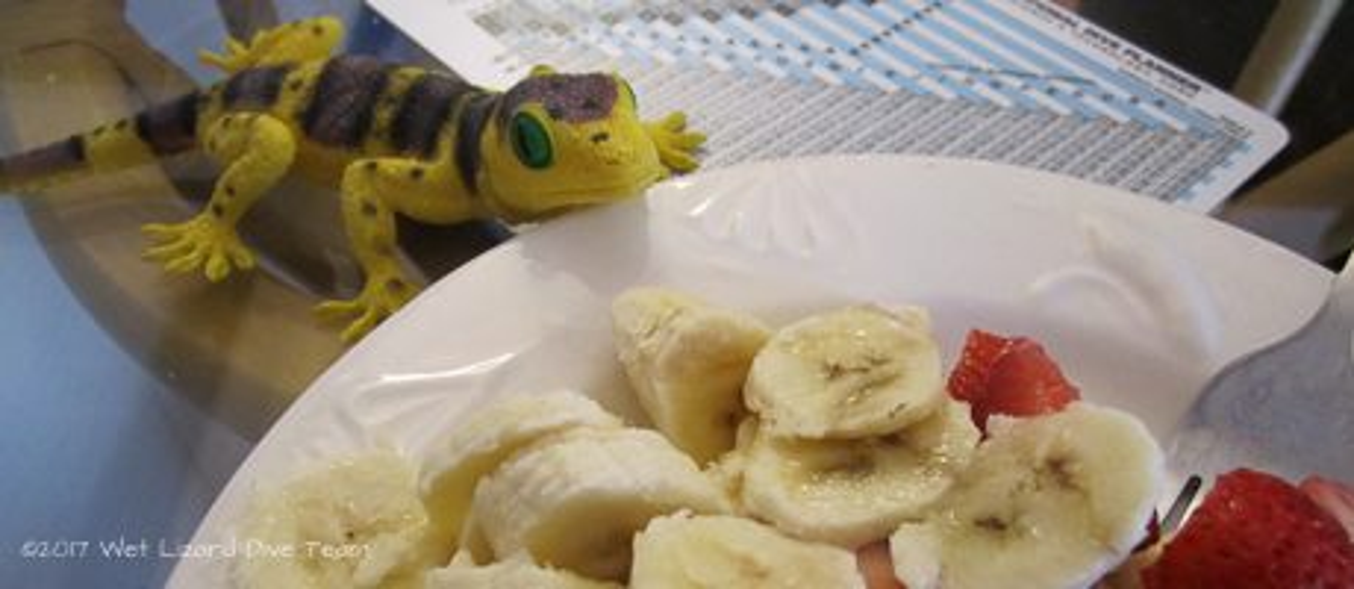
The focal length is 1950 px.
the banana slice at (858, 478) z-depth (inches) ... 11
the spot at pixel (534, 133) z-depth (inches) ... 13
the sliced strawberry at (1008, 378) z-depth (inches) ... 11
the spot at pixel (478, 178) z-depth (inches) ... 13
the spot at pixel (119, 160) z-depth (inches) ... 14
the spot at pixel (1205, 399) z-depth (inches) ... 12
